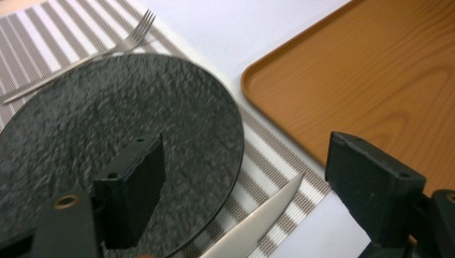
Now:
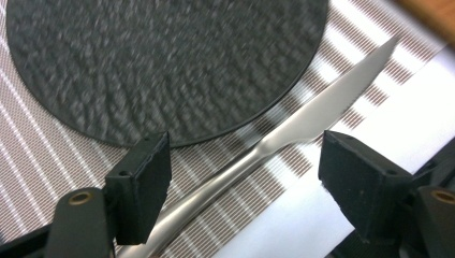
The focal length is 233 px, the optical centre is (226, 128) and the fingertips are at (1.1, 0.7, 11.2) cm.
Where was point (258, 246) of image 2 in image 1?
out of view
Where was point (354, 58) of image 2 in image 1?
[270, 190]
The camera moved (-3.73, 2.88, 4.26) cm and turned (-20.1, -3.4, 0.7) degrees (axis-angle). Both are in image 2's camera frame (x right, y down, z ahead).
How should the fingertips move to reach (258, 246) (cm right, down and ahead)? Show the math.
Match in image 1: out of view, so can't triangulate
Estimated depth ≈ 13.0 cm
Right of the camera = (x - centre x) * depth / focal length = (258 - 226) * 13.0 / 233 = 1.8 cm
Down from the camera = (y - centre y) * depth / focal length = (246 - 128) * 13.0 / 233 = 6.6 cm
Offset = (right, down, depth) - fingertips = (1.8, 6.6, 13.0) - (1.1, 0.7, 11.2) = (0.7, 5.9, 1.8) cm
If I closed now, would that point be between the fingertips? no
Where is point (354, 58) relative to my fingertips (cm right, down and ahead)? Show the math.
Match in image 1: (270, 190)
Lens distortion: small
With the camera's turn undone = (270, 190) rotated by (20.1, 3.4, -0.7) degrees = (283, 106)
Disparity in x = 283 - 354 = -71 px
Pixels from centre = 283 - 226 = 57 px
Depth = (focal length * move right - pixels from centre * move ahead) / disparity = (233 * (-3.73) - 57 * 4.26) / (-71) = (-869.09 - 242.82) / (-71) = -1111.91 / (-71) = 15.7 cm
Right of the camera = (x - centre x) * depth / focal length = (354 - 226) * 15.7 / 233 = 8.6 cm
Down from the camera = (y - centre y) * depth / focal length = (58 - 128) * 15.7 / 233 = -4.7 cm
Offset = (right, down, depth) - fingertips = (8.6, -4.7, 15.7) - (1.1, 0.7, 11.2) = (7.5, -5.4, 4.5) cm
If I closed now, would that point be between the fingertips? no
